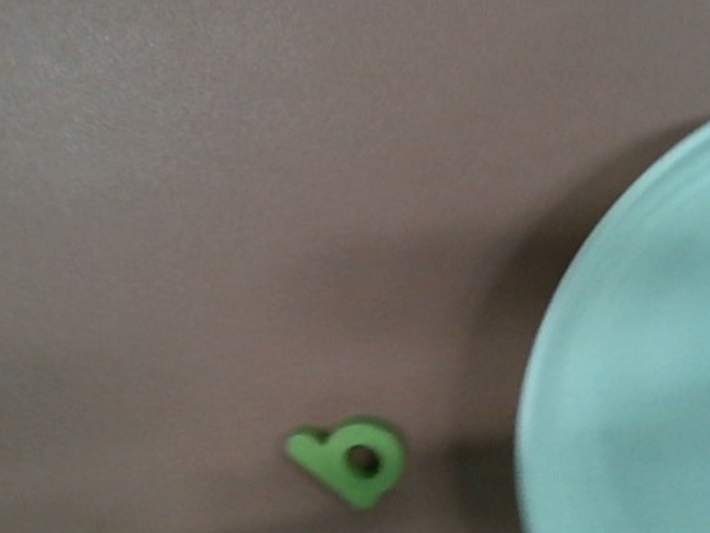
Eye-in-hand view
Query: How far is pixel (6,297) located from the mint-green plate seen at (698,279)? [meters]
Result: From pixel (6,297) to the mint-green plate seen at (698,279) it is 0.20 m.
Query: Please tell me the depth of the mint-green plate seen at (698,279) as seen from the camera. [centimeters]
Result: The distance between the lens and the mint-green plate seen at (698,279) is 20 cm.
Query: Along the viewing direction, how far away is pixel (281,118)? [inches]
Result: Pixel (281,118) lies at roughly 8 in from the camera.
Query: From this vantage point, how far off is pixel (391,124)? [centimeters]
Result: Pixel (391,124) sits 21 cm from the camera.
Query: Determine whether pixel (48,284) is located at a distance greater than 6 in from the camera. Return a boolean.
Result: True
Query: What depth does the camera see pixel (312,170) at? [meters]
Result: In camera coordinates, pixel (312,170) has a depth of 0.21 m.
